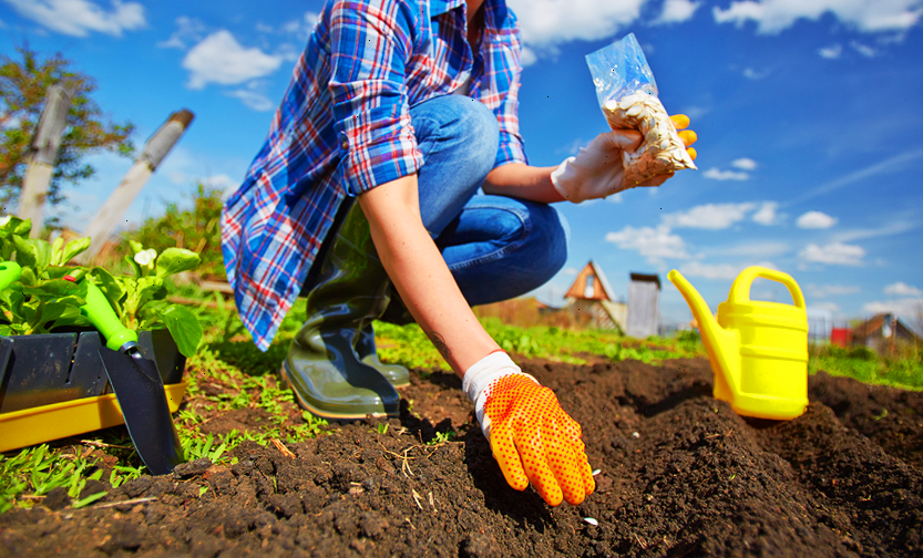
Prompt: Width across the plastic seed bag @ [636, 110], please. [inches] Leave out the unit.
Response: 3.5

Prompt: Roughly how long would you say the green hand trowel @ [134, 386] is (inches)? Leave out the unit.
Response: 10.9

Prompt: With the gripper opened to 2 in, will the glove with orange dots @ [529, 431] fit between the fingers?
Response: No

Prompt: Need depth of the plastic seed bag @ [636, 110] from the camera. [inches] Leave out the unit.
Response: 32.6

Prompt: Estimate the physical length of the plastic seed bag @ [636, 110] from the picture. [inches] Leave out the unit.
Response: 8.7

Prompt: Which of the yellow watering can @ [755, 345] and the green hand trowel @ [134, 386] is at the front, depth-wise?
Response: green hand trowel

